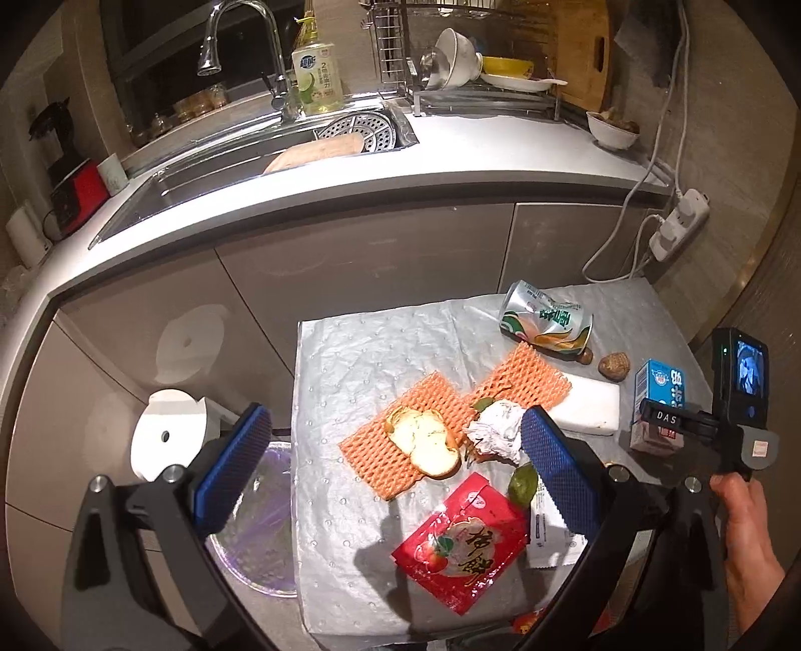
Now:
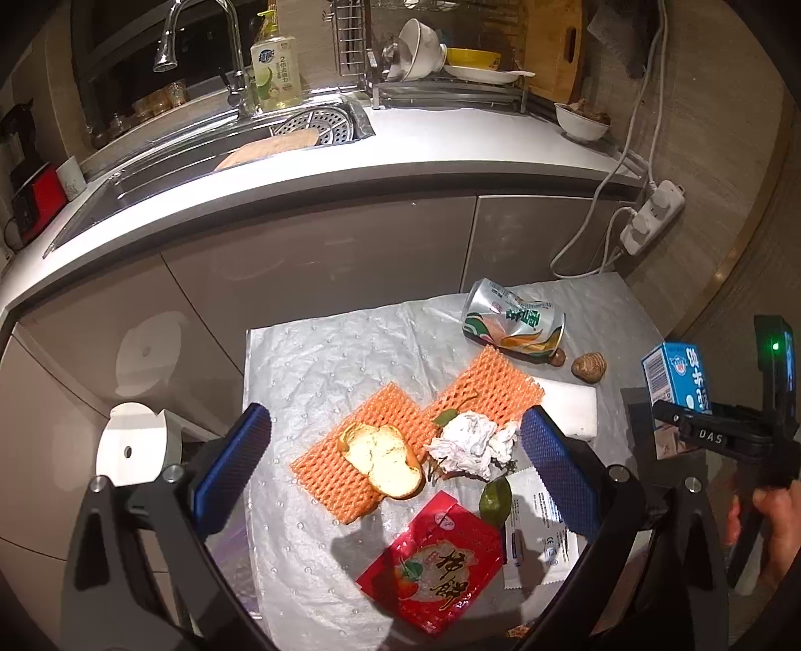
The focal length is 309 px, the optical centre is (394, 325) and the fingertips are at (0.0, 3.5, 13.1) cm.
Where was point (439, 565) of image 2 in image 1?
[469, 542]
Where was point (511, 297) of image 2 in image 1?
[545, 298]
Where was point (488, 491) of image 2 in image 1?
[517, 474]
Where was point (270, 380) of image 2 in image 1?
[320, 367]
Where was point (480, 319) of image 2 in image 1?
[516, 317]
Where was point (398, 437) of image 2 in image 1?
[439, 421]
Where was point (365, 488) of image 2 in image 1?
[406, 467]
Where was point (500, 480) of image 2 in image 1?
[527, 466]
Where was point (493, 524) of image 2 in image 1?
[520, 505]
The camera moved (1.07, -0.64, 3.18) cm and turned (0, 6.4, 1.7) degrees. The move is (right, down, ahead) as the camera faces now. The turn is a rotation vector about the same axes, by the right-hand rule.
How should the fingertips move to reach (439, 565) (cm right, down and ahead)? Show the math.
Same point in image 1: (469, 542)
Lens distortion: too large to triangulate
Depth ≈ 20.0 cm
Right of the camera ≈ 3.8 cm
Down from the camera ≈ 20.3 cm
From the fingertips = (right, down, depth) - fingertips = (3.8, 20.3, 20.0) - (0.0, 3.5, 13.1) = (3.8, 16.8, 6.9) cm
Would closing now pinch that exact spot? no
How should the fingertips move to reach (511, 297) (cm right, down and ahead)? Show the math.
Same point in image 1: (545, 298)
Lens distortion: small
Without the rotation = (545, 298) rotated by (0, -6.4, -1.7) degrees = (503, 295)
Shift in x = 503 - 511 = -8 px, too small to triangulate
Depth ≈ 32.1 cm
Right of the camera ≈ 12.9 cm
Down from the camera ≈ -3.1 cm
From the fingertips = (right, down, depth) - fingertips = (12.9, -3.1, 32.1) - (0.0, 3.5, 13.1) = (12.9, -6.6, 19.0) cm
Would closing now pinch that exact spot? no
